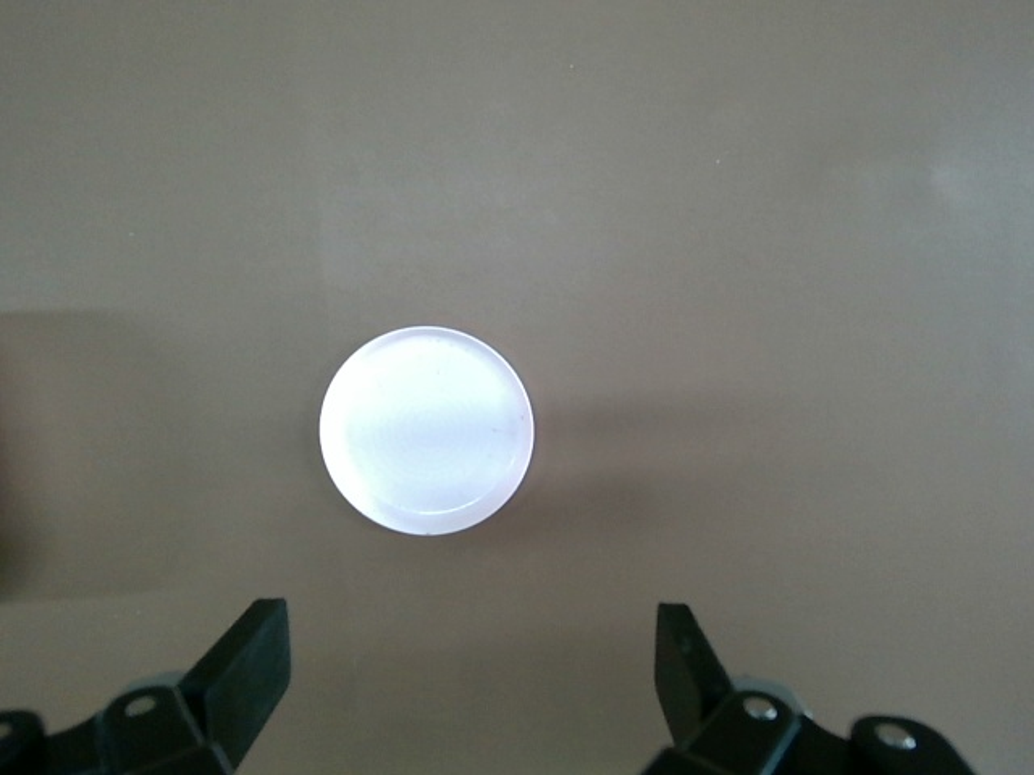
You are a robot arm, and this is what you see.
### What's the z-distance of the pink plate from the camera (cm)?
56 cm

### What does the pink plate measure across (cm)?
19 cm

